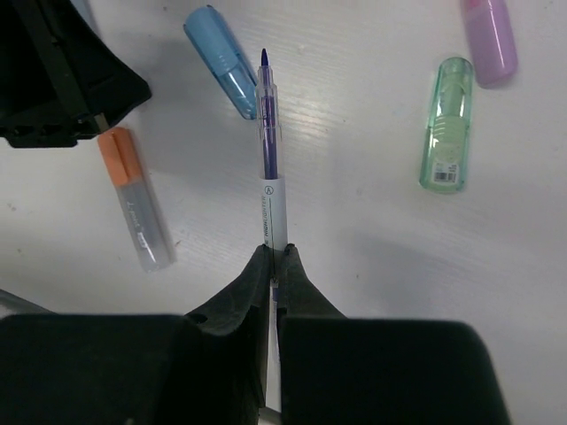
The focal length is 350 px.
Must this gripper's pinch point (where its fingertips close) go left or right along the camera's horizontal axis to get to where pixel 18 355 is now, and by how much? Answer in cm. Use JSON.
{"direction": "left", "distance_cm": 1.9}

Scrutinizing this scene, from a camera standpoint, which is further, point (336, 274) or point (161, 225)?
point (161, 225)

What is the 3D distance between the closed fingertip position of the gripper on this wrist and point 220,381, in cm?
9.6

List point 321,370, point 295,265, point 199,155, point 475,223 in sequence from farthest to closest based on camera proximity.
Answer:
1. point 199,155
2. point 475,223
3. point 295,265
4. point 321,370

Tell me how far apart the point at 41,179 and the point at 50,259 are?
2.88 inches

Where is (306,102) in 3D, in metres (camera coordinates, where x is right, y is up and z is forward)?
(0.010, 0.076, 0.246)

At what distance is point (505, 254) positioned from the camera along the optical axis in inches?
9.28

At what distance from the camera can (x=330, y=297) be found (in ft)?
0.871

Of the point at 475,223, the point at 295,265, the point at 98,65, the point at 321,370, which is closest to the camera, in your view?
the point at 321,370

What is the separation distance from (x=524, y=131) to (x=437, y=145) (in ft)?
0.190

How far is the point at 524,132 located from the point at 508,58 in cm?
4.9

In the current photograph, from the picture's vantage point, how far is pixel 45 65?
16.3 centimetres

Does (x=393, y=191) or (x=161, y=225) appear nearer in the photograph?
(x=393, y=191)

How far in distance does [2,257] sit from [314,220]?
0.298 metres

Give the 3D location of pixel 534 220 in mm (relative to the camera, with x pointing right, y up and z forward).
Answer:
(162, -7, 229)

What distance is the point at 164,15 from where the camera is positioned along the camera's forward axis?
0.842 ft

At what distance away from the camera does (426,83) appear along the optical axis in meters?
0.229

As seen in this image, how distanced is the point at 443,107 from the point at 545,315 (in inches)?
6.29

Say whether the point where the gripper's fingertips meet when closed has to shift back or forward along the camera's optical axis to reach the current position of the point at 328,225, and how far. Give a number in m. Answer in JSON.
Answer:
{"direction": "forward", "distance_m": 0.108}

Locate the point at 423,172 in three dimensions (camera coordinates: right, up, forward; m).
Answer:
(0.088, 0.025, 0.232)

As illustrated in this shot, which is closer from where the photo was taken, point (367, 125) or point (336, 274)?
point (367, 125)

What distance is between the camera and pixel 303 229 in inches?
10.28

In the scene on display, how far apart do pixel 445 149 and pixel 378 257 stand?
0.087 m

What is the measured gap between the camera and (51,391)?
30 millimetres

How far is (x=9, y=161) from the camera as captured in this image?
30.4 centimetres

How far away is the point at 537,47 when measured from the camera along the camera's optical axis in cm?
21.4

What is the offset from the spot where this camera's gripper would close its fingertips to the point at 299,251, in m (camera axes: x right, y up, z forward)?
(0.012, -0.013, 0.115)
